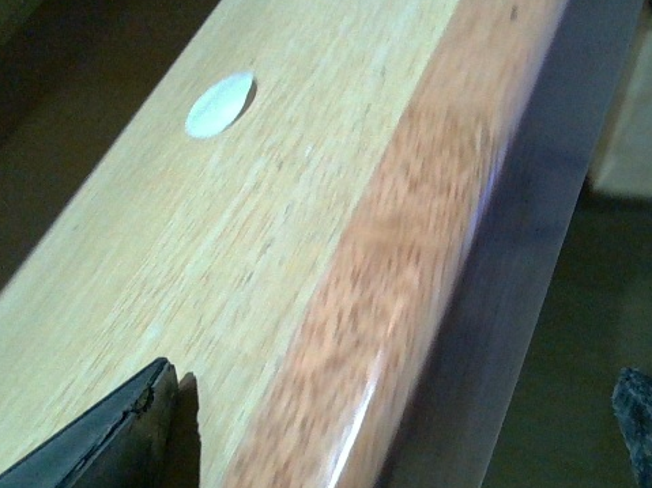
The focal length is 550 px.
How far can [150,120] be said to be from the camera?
0.165 meters

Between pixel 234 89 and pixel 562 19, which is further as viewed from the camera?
pixel 234 89

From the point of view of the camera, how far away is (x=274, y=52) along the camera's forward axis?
154mm

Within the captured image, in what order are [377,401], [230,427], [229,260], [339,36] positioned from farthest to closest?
[339,36], [229,260], [230,427], [377,401]

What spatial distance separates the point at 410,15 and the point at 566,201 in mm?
63

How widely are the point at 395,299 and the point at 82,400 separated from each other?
7.7 centimetres

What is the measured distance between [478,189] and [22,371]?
11.5cm

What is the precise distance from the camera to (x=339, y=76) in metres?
0.134

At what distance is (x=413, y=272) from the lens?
0.077 m

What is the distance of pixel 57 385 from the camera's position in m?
0.122

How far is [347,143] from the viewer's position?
0.119m

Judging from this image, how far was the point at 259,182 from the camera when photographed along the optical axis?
126 mm

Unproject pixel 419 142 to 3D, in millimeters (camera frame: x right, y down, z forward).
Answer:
(16, -17, 90)

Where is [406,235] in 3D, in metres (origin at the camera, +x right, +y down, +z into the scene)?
(0.012, -0.001, 0.081)

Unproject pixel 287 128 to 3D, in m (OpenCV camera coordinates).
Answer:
(-0.009, -0.028, 0.132)

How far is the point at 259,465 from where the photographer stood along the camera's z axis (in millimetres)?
72

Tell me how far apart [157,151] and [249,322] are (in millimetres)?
72

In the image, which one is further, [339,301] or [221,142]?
[221,142]

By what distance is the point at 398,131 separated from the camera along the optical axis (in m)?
0.094

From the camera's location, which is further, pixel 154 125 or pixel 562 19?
pixel 154 125

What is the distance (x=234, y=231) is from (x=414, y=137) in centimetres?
4.8

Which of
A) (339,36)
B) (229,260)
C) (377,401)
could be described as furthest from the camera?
(339,36)

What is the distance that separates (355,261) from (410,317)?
0.014 m
